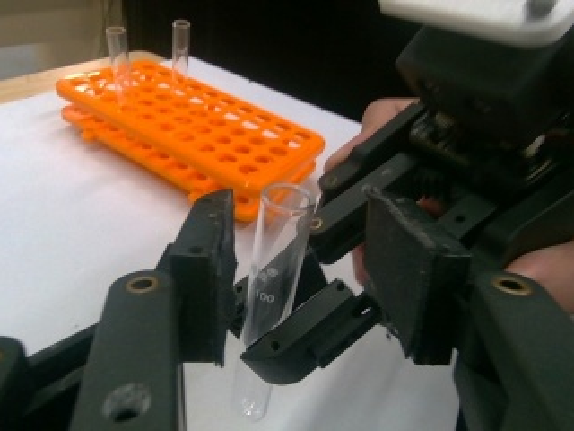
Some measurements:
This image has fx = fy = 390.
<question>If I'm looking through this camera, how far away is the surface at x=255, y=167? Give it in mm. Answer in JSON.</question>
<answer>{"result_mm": 309}</answer>
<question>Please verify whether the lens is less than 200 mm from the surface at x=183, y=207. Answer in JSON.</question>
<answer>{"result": false}</answer>
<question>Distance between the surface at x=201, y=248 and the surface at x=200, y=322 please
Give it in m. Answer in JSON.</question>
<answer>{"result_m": 0.015}</answer>
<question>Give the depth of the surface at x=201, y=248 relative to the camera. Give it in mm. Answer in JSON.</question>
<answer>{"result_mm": 75}</answer>
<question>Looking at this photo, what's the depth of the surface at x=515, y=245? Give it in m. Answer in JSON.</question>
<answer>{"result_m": 0.117}</answer>
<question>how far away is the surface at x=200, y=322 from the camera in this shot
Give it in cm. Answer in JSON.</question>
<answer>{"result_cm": 7.6}</answer>
